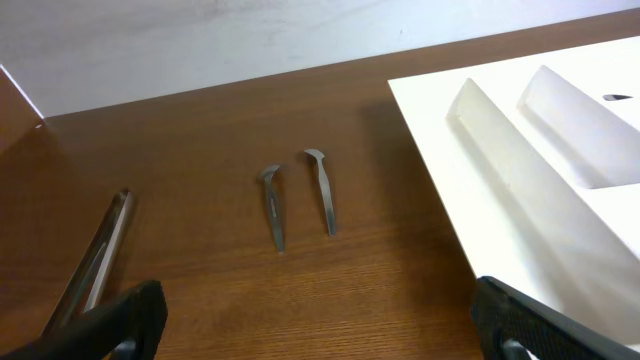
If you measured straight from the surface at column 80, row 304 to the surface at column 194, row 326 with a ruler, what would you get, in inches? Return JSON.
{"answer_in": 4.6}
Which of the two, the surface at column 194, row 326 or the surface at column 1, row 142, is further from the camera? Return JSON.
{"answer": "surface at column 1, row 142"}
Is the separation between the surface at column 80, row 304 and the camera under 5 in? Return JSON.
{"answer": false}
Need depth of the surface at column 242, row 338 from the camera. (Unit: inches) Return JSON.
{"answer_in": 9.4}
Guess how far the surface at column 483, row 213 is from the lens. (Unit: inches) Return JSON.
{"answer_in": 11.3}
Say which is nearer to the lens: the surface at column 99, row 86 or the surface at column 381, row 122. Return JSON.
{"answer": "surface at column 381, row 122"}
